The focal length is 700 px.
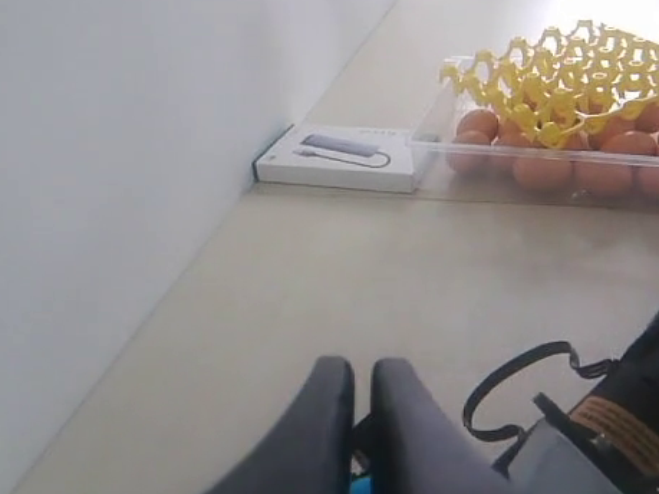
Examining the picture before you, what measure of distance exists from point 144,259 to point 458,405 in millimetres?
321

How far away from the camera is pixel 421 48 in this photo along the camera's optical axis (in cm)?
122.5

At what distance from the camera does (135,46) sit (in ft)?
2.103

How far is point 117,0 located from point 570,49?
22.96 inches

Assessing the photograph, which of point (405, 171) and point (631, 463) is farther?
point (405, 171)

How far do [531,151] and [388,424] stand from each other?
722mm

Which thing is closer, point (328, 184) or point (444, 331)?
point (444, 331)

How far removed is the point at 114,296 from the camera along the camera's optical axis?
0.629m

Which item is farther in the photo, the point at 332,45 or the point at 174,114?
the point at 332,45

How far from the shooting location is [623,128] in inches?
30.68

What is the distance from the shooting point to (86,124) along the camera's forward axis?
584mm

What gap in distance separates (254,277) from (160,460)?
8.76 inches

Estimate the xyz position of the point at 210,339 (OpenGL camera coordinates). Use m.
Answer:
(-0.108, -0.084, -0.649)

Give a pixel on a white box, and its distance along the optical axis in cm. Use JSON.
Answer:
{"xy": [339, 160], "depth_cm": 86.1}

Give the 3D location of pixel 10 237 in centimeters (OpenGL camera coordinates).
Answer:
(-22.3, 0.7, -51.6)

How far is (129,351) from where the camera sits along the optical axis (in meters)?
0.657

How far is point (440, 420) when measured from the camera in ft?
0.305

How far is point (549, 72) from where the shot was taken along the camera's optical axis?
34.07 inches
